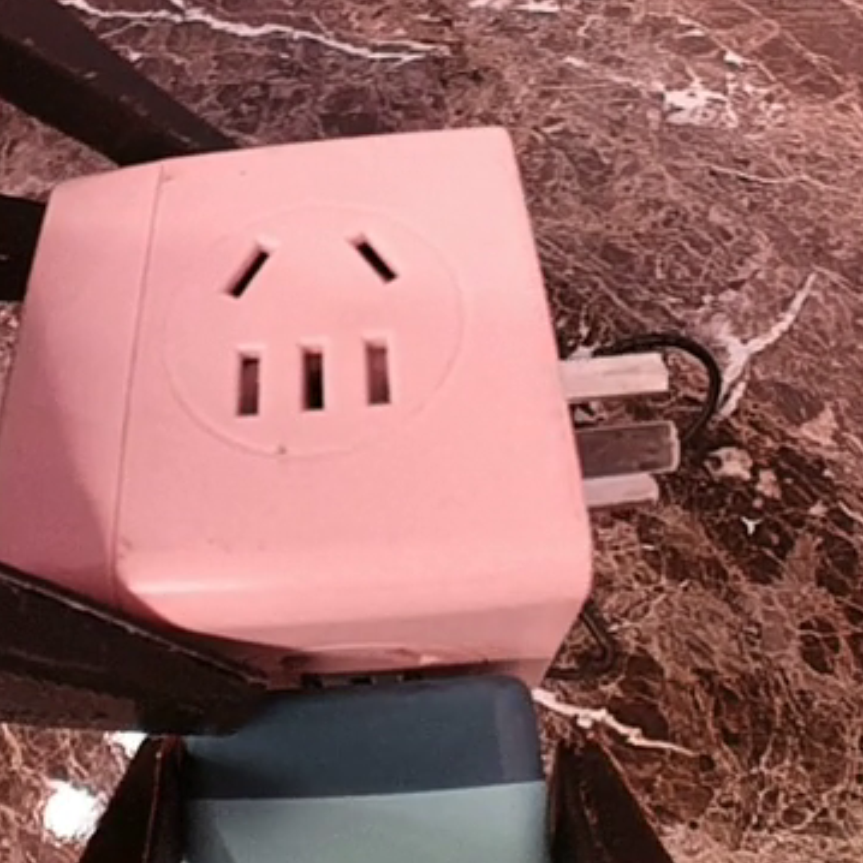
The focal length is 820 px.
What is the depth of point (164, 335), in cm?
8.2
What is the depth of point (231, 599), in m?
0.069
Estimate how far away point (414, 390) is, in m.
0.078
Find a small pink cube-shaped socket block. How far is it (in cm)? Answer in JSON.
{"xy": [289, 445], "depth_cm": 7.5}
